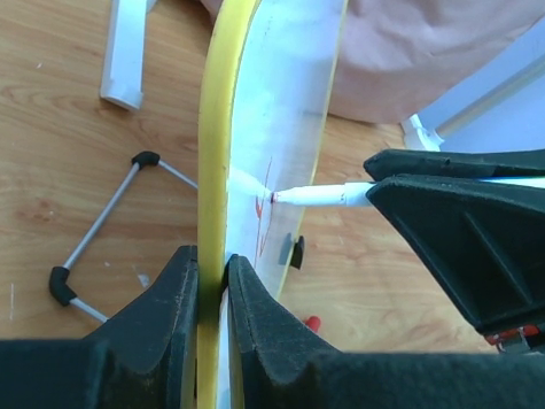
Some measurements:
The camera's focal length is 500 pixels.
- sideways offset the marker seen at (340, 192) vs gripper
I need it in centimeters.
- Right 5.0cm
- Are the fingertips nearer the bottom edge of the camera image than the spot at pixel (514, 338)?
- No
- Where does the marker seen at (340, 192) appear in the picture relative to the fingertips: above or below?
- Above
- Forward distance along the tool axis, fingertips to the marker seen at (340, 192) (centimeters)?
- ~5.0cm
